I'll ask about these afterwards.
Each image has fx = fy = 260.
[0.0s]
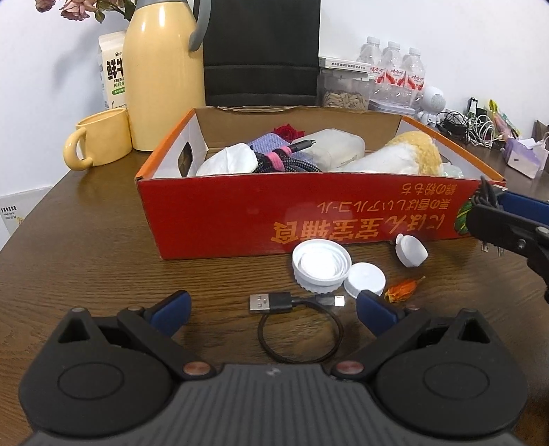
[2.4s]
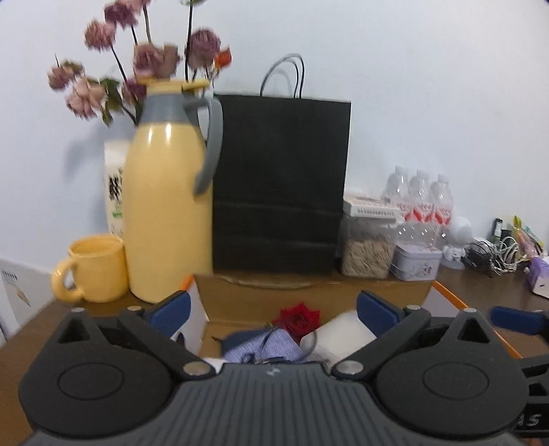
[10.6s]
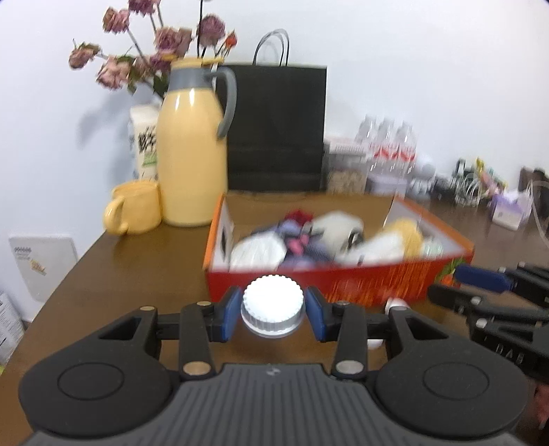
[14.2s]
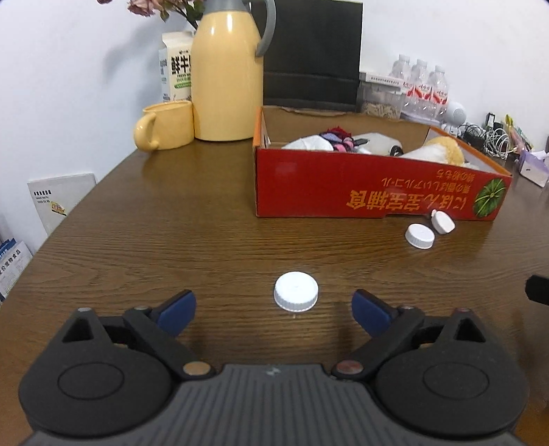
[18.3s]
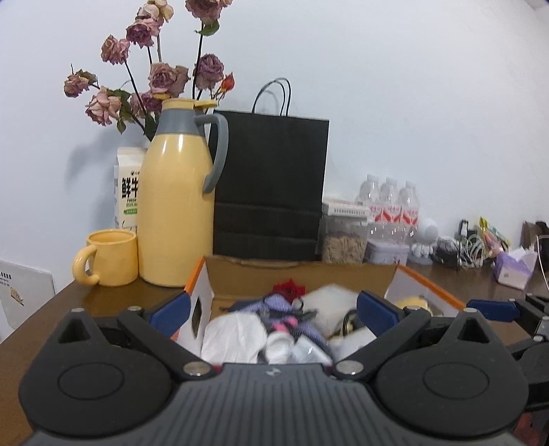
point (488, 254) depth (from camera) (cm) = 65
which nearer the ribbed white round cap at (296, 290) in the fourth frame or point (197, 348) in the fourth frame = point (197, 348) in the fourth frame
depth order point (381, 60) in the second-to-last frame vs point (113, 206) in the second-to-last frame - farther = point (381, 60) in the second-to-last frame
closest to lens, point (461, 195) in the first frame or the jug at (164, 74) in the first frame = point (461, 195) in the first frame
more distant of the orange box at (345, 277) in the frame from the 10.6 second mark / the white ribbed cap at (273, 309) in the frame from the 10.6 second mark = orange box
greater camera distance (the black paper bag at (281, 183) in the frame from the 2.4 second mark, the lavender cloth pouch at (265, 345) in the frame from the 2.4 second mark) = black paper bag
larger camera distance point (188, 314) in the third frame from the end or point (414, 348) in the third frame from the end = point (188, 314) in the third frame from the end
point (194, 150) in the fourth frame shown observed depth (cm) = 42
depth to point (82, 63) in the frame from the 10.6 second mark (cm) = 39
